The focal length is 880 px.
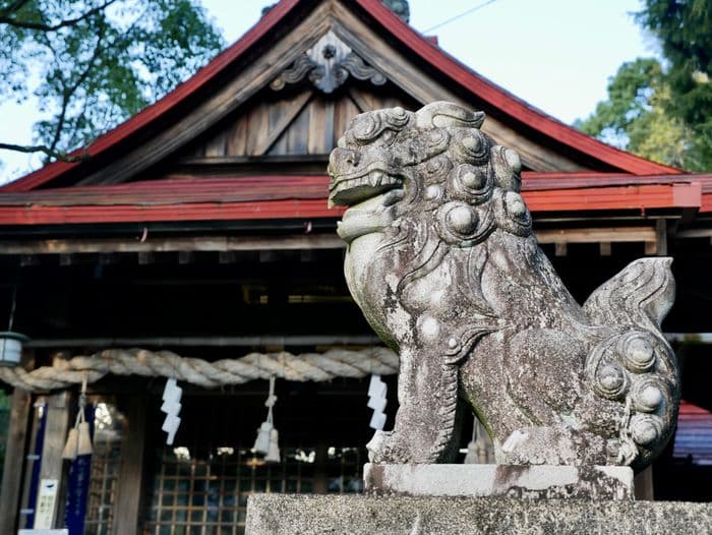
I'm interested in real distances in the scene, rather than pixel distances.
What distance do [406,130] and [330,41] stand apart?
5231mm

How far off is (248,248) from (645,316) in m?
3.58

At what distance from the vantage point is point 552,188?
5934mm

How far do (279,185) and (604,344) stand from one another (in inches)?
171

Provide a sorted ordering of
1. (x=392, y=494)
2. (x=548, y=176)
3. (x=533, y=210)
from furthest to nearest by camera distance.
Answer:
(x=548, y=176), (x=533, y=210), (x=392, y=494)

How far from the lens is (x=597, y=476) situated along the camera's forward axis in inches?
112

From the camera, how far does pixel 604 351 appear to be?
118 inches

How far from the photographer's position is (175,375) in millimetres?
6863

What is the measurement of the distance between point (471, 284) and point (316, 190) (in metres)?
3.40

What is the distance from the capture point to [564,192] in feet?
19.4

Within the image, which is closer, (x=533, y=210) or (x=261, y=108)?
(x=533, y=210)

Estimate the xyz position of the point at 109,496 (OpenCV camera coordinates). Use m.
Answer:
(-2.28, 2.12, 8.17)

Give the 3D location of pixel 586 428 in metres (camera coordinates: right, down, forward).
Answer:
(0.76, 0.54, 2.94)

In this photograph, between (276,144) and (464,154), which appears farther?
(276,144)

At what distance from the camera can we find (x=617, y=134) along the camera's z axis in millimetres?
25453

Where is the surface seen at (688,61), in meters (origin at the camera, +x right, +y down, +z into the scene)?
(5.63, -3.49, 15.00)

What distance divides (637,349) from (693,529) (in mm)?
609

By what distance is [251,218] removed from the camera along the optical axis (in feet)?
20.1

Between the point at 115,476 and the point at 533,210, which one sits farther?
the point at 115,476

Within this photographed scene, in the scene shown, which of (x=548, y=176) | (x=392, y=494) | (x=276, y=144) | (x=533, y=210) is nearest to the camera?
(x=392, y=494)

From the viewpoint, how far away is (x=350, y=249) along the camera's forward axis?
11.1ft

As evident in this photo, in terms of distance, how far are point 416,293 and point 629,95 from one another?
23.8 metres

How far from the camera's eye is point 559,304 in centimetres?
317
